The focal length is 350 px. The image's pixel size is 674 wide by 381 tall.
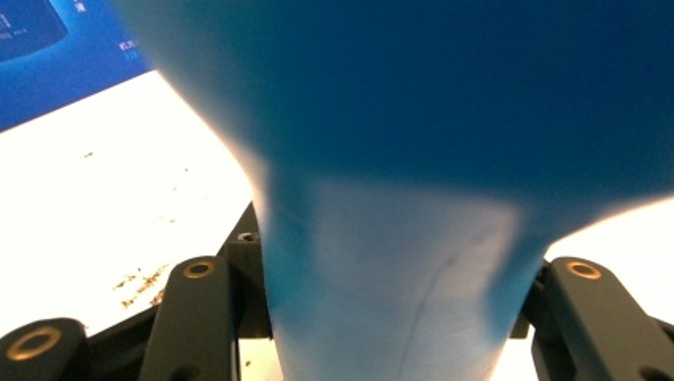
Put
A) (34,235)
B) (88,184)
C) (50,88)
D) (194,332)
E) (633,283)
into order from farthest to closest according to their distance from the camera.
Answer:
(50,88), (88,184), (34,235), (633,283), (194,332)

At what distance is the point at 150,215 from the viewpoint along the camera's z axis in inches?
7.80

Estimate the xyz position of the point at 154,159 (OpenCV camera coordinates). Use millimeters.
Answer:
(-122, -21, 232)

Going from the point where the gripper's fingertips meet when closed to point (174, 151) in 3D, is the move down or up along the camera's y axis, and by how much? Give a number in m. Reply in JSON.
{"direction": "up", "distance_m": 0.033}

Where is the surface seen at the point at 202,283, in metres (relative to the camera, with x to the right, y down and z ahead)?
(-0.027, 0.019, 0.070)

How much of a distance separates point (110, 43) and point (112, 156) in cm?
11.4

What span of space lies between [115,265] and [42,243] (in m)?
0.049

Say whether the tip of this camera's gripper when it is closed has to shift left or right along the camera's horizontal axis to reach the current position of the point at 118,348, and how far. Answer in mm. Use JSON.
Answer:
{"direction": "left", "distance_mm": 50}

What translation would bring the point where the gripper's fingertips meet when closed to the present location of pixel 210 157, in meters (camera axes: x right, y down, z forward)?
(-0.093, -0.028, 0.119)

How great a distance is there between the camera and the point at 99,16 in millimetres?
270

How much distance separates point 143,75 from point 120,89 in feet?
0.089

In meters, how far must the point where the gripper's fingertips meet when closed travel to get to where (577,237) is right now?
0.137

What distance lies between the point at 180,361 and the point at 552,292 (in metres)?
0.069

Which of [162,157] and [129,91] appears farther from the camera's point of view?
[129,91]

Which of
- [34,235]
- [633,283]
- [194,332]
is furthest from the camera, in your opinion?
[34,235]

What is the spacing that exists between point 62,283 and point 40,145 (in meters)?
0.135

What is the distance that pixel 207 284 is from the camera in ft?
0.230

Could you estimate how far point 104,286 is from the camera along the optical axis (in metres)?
0.167

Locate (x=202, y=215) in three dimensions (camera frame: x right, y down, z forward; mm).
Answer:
(-76, 14, 197)

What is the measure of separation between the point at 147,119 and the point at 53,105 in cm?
8.3

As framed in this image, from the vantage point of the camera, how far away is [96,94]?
29.3 centimetres

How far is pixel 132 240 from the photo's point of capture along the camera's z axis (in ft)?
0.609

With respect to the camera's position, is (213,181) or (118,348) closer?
(118,348)

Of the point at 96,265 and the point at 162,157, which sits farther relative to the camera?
the point at 162,157

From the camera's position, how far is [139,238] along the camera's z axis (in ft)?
0.612

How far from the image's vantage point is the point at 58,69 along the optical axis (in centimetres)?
26.6

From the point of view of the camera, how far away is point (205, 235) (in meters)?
0.187
